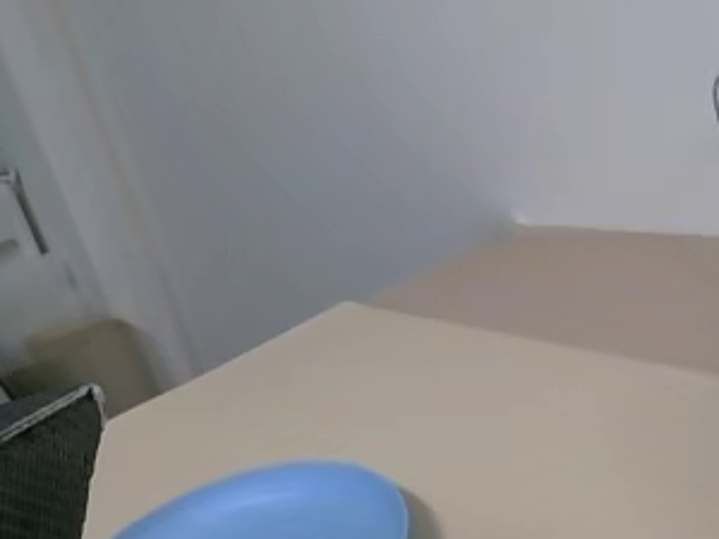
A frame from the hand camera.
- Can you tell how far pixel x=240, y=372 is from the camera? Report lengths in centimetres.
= 80.9
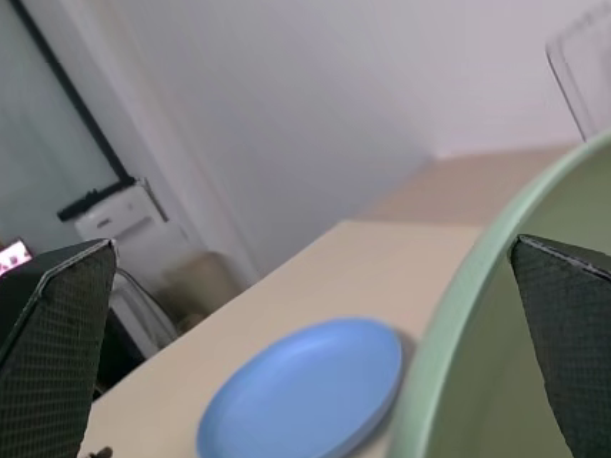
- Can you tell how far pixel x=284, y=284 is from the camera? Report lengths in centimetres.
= 79.6
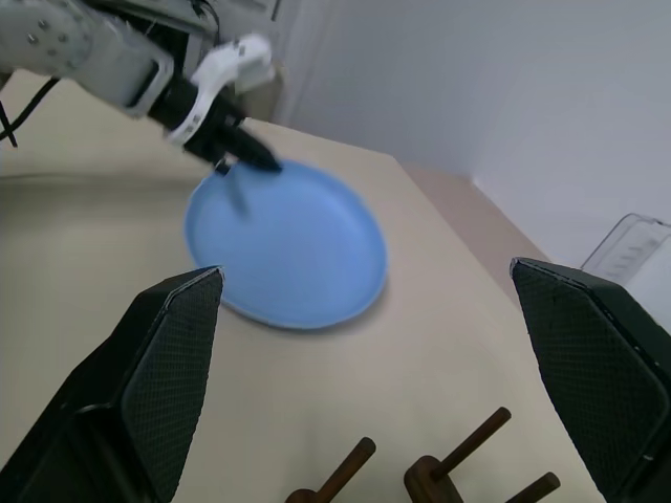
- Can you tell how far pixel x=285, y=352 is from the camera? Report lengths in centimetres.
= 32.6
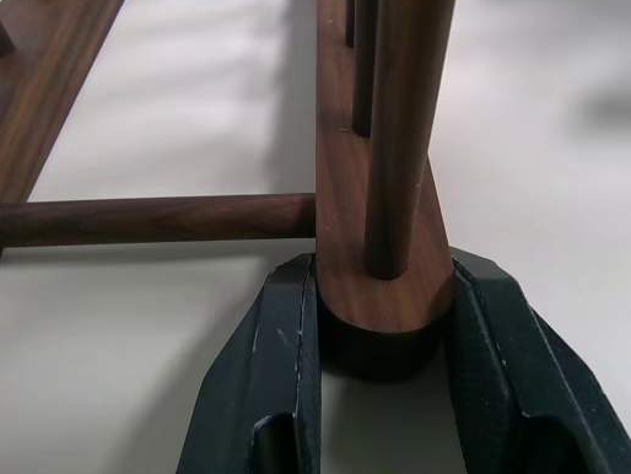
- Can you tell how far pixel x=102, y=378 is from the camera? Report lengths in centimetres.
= 9.7
